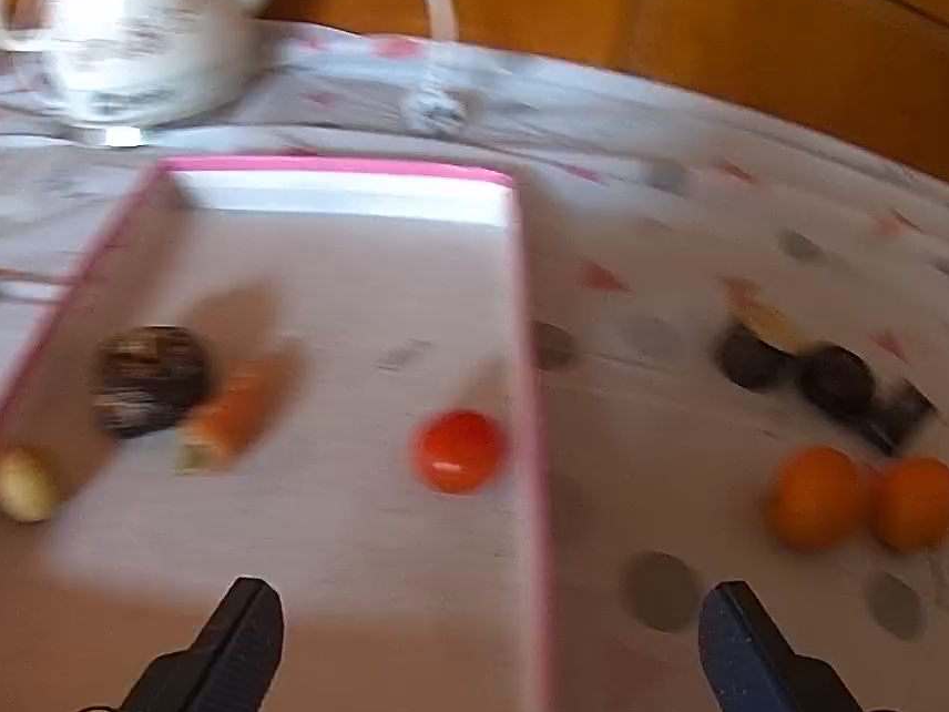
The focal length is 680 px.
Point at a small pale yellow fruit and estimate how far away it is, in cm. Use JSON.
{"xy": [21, 484], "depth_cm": 18.2}
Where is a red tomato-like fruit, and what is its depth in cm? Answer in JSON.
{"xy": [459, 450], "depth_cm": 21.6}
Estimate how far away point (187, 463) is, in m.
0.21
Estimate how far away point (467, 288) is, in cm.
30.6
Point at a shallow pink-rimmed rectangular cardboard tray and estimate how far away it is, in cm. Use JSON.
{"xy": [537, 476], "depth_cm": 20.3}
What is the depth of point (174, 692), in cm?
7.6
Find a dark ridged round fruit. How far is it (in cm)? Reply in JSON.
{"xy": [152, 378], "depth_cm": 21.7}
